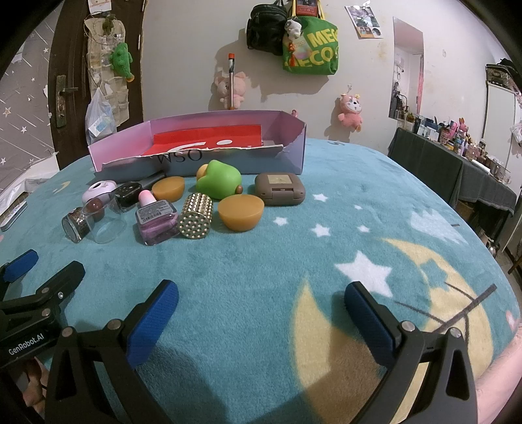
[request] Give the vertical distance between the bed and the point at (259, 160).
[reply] It's 0.022 m up.
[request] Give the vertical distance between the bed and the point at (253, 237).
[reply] It's 0.000 m up.
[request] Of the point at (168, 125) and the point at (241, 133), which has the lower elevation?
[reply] It's the point at (241, 133).
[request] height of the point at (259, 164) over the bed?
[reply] It's 0.016 m up.
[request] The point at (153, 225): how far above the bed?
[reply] It's 0.016 m up.
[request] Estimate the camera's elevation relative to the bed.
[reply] It's 0.098 m up.
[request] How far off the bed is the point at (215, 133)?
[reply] It's 0.019 m up.
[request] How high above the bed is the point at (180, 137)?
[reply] Its height is 0.018 m.
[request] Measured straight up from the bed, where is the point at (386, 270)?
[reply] It's 0.000 m up.
